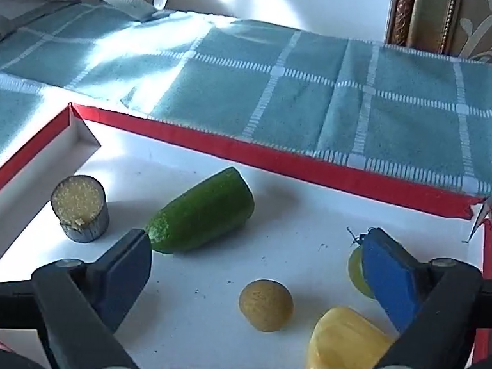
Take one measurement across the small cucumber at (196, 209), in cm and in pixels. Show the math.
Actual size ≈ 3.3 cm
Endpoints: (186, 191), (212, 240)
Size in pixels = √((212 − 186)² + (240 − 191)²) = 55 px
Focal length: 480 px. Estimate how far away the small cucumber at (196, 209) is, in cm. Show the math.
Distance = focal length × actual size / size in pixels = 480 × 3.3 / 55 = 28.8 cm
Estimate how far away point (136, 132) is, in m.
0.348
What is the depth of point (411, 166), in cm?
35.3
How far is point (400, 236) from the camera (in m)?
0.294
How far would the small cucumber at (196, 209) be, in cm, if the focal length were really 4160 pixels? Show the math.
Distance = focal length × actual size / size in pixels = 4160 × 3.3 / 55 = 249.6 cm
